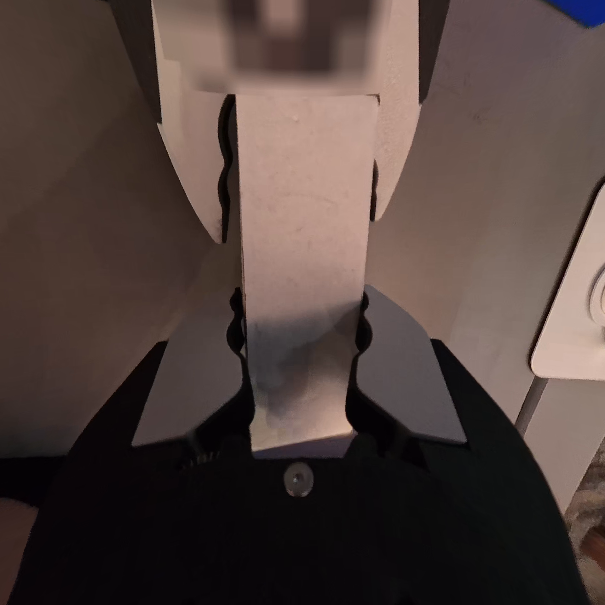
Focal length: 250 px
So which is further, the box at (301, 196) or point (336, 417)?
point (336, 417)
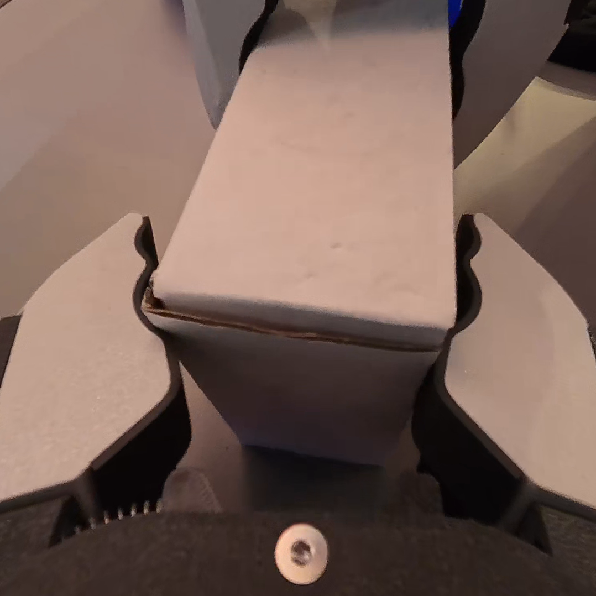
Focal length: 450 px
So which is further, the white mailer box at (322, 199) or the grey table at (7, 113)?
grey table
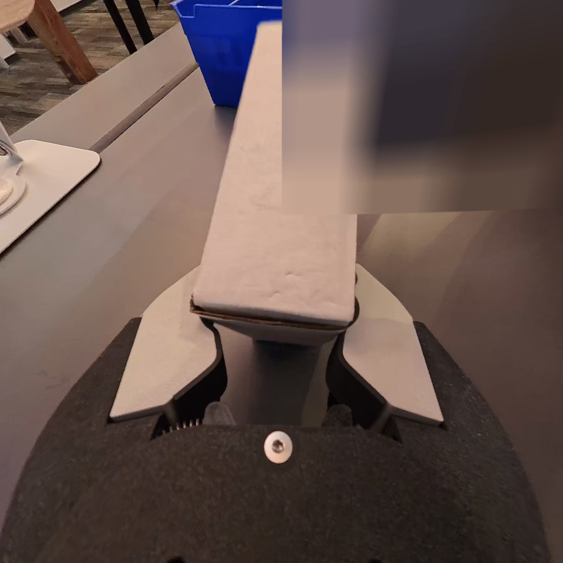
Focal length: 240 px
So which is further, the long white cardboard mailer box at (274, 243) or the blue bin at (225, 61)?
blue bin
